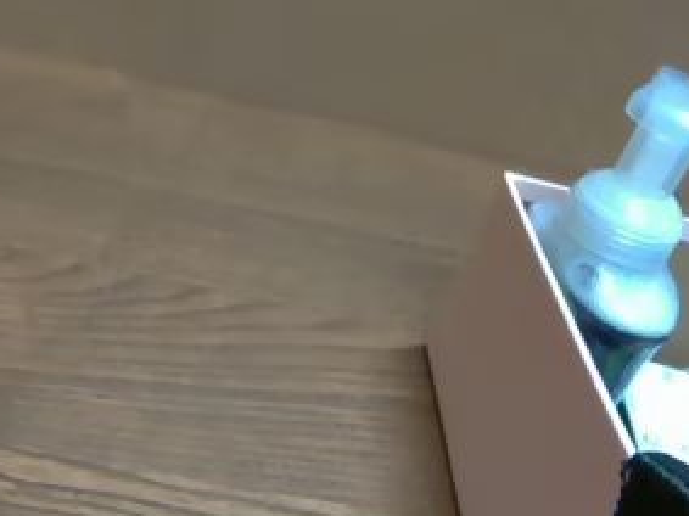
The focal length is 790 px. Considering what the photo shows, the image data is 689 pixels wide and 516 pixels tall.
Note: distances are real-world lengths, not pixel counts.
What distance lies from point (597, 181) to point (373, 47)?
12.48 inches

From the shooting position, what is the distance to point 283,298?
412 millimetres

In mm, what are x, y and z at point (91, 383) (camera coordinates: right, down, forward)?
(-105, 52, 321)

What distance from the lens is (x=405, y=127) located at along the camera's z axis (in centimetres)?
63.6

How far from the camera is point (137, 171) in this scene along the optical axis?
470mm

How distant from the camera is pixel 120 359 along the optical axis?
33.7 cm

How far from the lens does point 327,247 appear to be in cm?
46.6

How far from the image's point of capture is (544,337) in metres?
0.294

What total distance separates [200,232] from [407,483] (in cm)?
18.1

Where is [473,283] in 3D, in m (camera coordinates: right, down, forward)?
(0.056, 0.011, 0.366)

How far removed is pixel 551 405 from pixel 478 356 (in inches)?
2.81

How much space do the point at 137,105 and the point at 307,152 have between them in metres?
0.126

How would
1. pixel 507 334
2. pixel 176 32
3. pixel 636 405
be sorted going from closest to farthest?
pixel 507 334 < pixel 636 405 < pixel 176 32

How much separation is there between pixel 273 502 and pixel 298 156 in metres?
0.298

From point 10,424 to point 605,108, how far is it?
1.685 ft

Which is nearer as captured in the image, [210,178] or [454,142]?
[210,178]

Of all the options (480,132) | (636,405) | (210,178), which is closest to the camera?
(636,405)

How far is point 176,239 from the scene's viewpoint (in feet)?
1.388

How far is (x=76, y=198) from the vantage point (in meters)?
0.427

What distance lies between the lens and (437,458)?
0.353 m

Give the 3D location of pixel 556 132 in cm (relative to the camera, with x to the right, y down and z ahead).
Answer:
(16.6, -10.1, 65.1)

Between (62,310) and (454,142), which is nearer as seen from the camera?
(62,310)

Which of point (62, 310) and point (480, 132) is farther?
point (480, 132)
